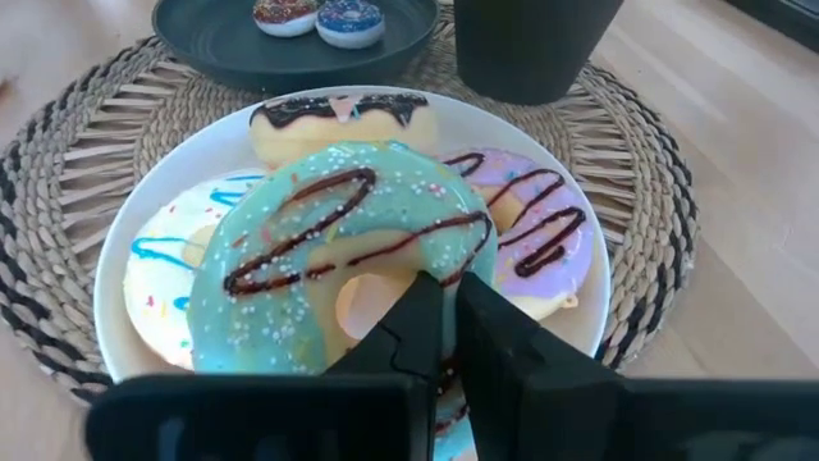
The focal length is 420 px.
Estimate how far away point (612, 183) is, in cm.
22.9
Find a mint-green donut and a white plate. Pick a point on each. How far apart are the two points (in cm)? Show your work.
Mint-green donut: at (365, 210), depth ≈ 10.3 cm
White plate: at (214, 153), depth ≈ 20.2 cm
Offset in the image plane ≈ 9.0 cm
Depth offset = 20.2 - 10.3 = 9.9 cm
Total distance = sqrt(offset in the image plane^2 + depth offset^2) = sqrt(9.0^2 + 9.9^2) = 13.4 cm
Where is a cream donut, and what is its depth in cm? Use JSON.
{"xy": [172, 238], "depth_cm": 14.7}
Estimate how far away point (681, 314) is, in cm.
18.1
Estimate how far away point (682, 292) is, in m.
0.19
